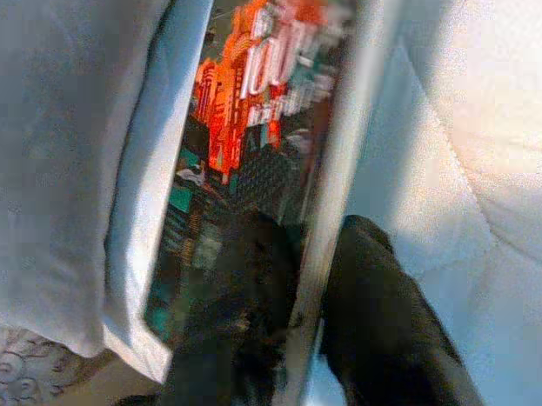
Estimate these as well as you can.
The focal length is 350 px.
### Which is closer: the spot at <292, 236>, the spot at <12, 292>?
The spot at <292, 236>.

### Please give distance of the spot at <418, 84> from the spot at <265, 63>.
Around 2 inches.

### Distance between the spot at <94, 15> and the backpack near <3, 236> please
No backpack in view, so I can't say.

### Point to any cover, then give the depth in inches.
<256, 123>, 5 inches

